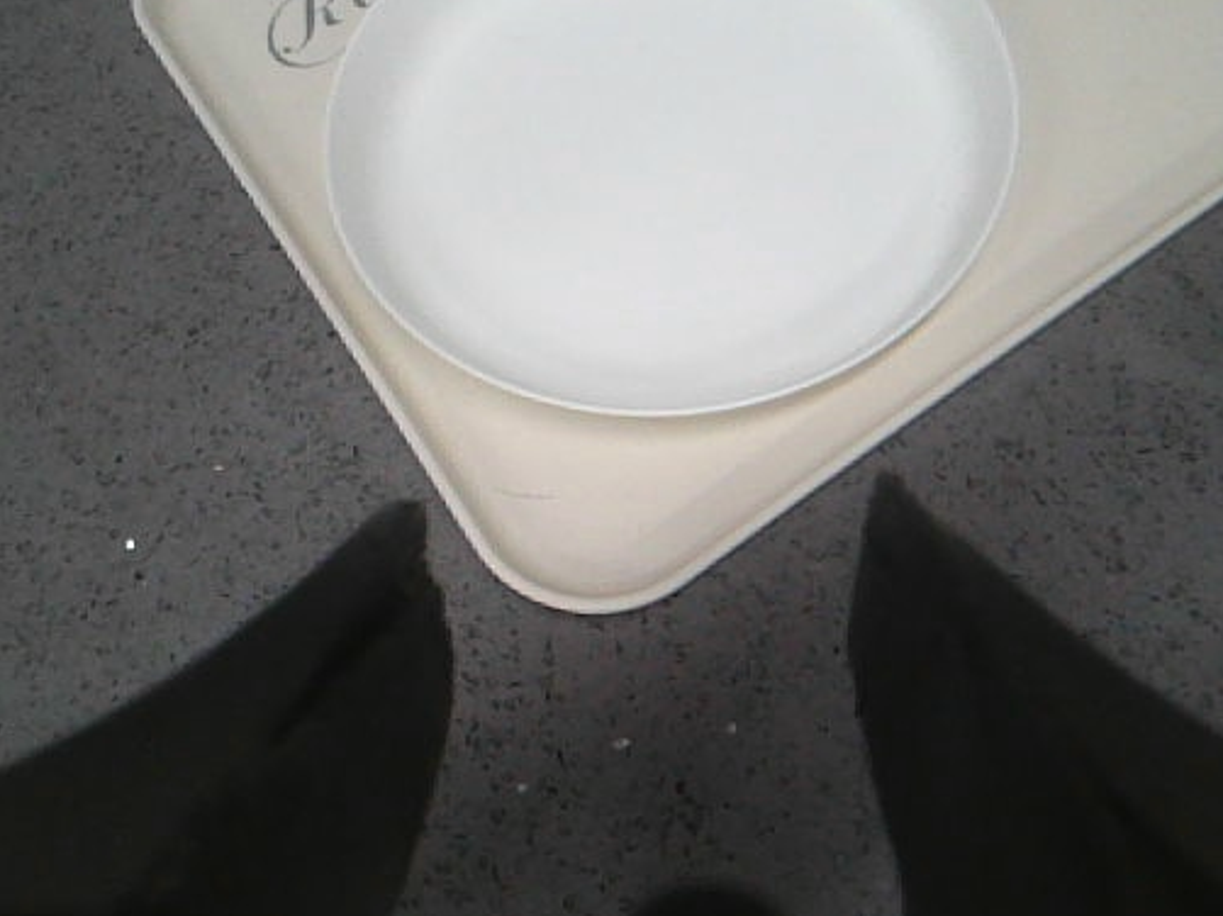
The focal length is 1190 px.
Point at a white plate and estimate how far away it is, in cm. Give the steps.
Location: (671, 125)
Edges: (330, 135), (1014, 135)
Size in pixels = 1014 - 330 = 684 px
Physical size ≈ 18.3 cm
Depth = focal length × physical size / size in pixels = 1190 × 18.3 / 684 = 31.8 cm
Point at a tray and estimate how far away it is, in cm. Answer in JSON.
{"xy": [1190, 13], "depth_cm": 34.3}
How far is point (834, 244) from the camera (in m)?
0.315
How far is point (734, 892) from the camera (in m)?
0.245
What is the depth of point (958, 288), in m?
0.308
